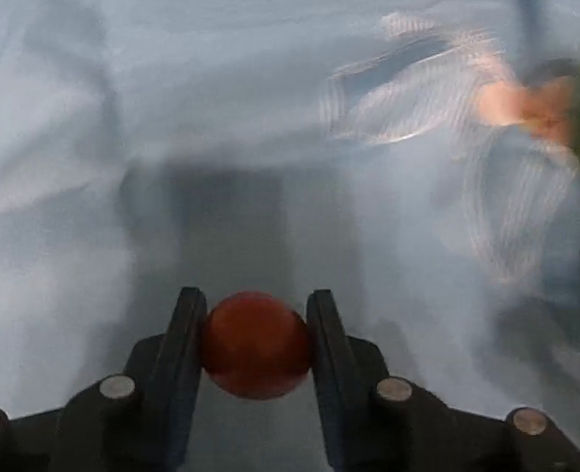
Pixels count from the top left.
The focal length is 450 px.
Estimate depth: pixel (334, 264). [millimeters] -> About 179 millimeters from the camera.
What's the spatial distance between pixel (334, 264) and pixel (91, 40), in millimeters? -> About 176 millimeters.
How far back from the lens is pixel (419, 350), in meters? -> Close to 0.166 meters.
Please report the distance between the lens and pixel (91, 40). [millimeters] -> 213 millimeters, roughly.
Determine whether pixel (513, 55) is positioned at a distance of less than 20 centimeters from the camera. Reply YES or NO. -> NO
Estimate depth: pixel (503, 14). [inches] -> Estimated at 11.5 inches.
